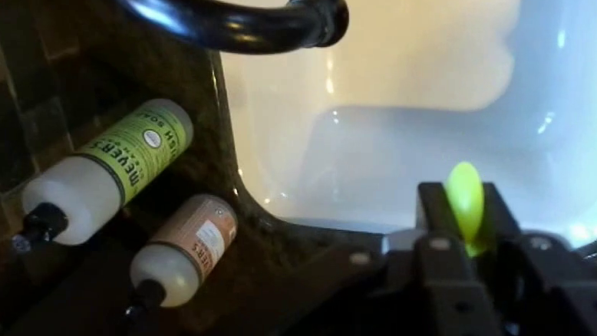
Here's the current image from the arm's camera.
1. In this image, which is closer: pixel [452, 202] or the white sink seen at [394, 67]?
pixel [452, 202]
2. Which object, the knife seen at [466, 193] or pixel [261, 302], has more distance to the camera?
the knife seen at [466, 193]
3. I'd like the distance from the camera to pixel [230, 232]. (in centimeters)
65.1 centimeters
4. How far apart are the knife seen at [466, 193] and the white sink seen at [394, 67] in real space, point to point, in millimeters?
594 millimeters
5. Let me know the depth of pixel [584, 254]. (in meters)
0.543 meters
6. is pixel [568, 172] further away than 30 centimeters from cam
yes
